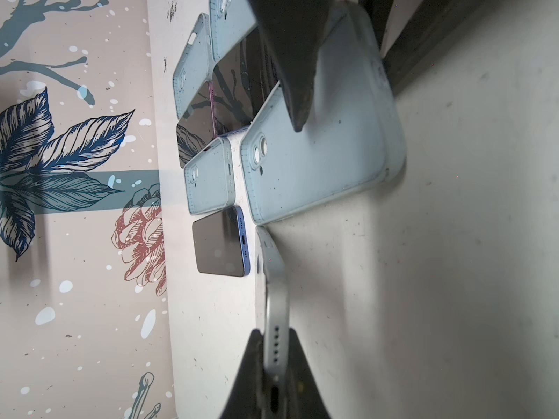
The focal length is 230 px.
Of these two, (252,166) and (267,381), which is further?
(252,166)

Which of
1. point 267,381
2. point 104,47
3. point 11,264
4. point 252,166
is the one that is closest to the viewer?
point 267,381

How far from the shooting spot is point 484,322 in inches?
3.78

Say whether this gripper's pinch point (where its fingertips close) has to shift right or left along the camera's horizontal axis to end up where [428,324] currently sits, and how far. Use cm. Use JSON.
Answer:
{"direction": "right", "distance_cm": 7.2}

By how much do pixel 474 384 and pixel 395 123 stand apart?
0.108 m

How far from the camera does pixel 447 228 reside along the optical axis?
0.103 meters

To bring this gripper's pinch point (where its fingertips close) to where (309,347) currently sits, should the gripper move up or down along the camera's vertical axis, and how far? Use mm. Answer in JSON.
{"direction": "down", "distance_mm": 48}

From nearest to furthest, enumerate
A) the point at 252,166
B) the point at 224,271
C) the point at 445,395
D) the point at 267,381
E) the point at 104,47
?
the point at 267,381 → the point at 445,395 → the point at 252,166 → the point at 224,271 → the point at 104,47

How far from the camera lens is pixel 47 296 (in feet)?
1.593

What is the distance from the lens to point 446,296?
0.346ft

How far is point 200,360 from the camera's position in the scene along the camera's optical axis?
1.334 feet

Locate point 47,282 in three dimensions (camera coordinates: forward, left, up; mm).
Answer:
(485, 492, -146)

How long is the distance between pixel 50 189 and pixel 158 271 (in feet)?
0.932

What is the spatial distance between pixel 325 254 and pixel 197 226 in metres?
0.234

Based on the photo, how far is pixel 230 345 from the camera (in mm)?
297

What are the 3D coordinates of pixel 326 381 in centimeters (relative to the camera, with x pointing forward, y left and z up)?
(16.8, -3.3, -11.2)

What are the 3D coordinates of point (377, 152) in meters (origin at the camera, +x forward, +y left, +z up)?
(0.113, -0.046, 0.025)

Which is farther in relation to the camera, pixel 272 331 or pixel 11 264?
pixel 11 264

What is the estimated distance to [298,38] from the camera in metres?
0.062

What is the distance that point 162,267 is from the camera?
61.0cm

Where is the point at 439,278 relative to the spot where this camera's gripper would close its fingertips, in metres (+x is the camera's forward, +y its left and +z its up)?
(0.011, -0.074, 0.020)

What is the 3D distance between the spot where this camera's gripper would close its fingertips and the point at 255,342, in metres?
0.014

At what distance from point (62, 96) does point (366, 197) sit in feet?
2.220

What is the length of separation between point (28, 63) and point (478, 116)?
0.745 meters

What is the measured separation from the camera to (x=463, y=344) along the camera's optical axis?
0.335ft

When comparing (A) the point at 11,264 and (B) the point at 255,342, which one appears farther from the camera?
(A) the point at 11,264

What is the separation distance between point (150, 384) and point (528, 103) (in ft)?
2.618
